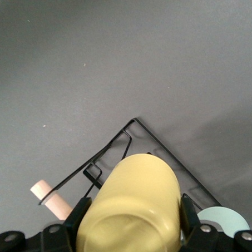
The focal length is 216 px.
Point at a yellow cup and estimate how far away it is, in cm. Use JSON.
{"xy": [133, 217], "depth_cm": 11.9}
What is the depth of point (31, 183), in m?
0.388
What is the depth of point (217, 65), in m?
0.304
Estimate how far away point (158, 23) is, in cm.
30.6
